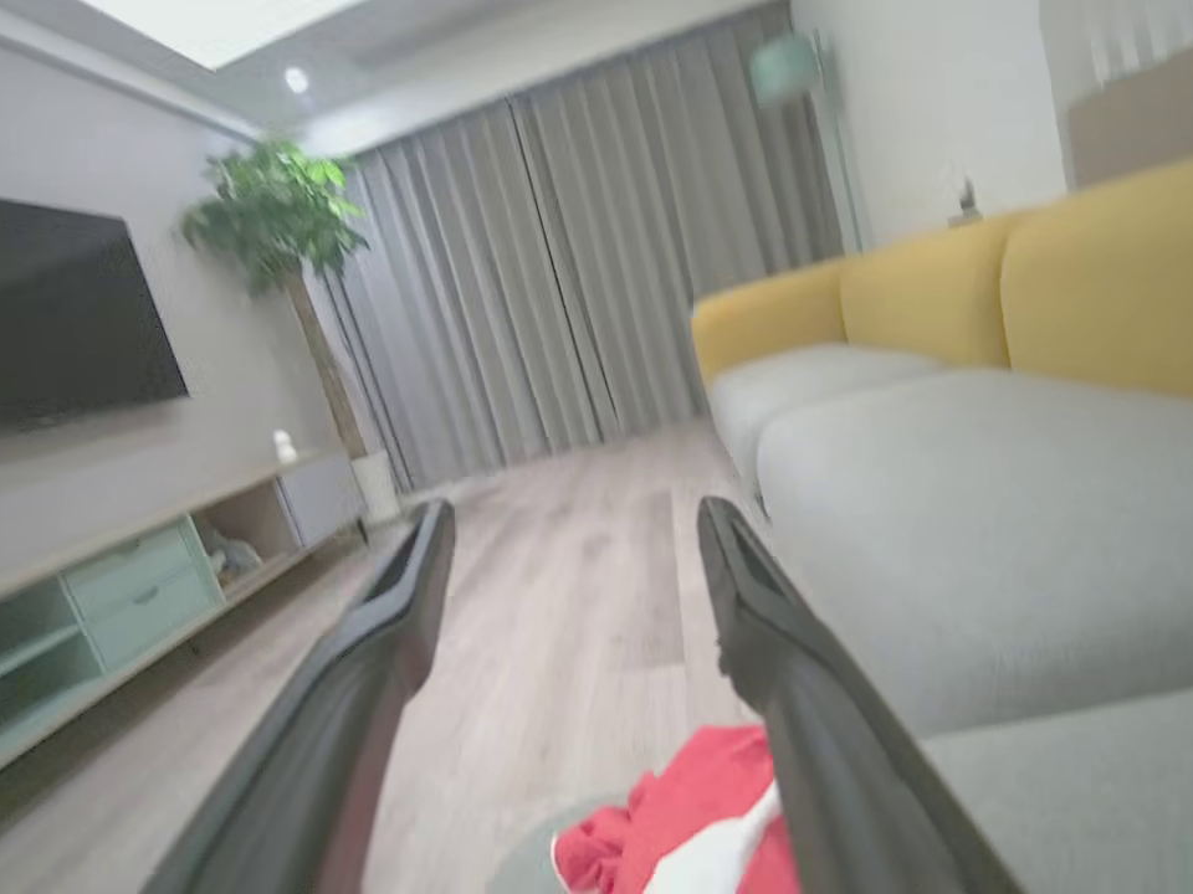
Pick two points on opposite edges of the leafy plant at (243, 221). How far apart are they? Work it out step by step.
Physical span ≈ 75.7 cm
Edges: (184, 235), (345, 199)
Span in the image = √((345 - 184)² + (235 - 199)²) = 165 px
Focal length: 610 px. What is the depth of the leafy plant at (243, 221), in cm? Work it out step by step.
Depth = focal length · physical span / span in the image = 610 · 75.7 / 165 = 279.9 cm
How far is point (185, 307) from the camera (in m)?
2.590
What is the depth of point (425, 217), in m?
3.595
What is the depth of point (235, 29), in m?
2.515
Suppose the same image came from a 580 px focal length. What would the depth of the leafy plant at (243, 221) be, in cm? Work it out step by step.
Depth = focal length · physical span / span in the image = 580 · 75.7 / 165 = 266.1 cm
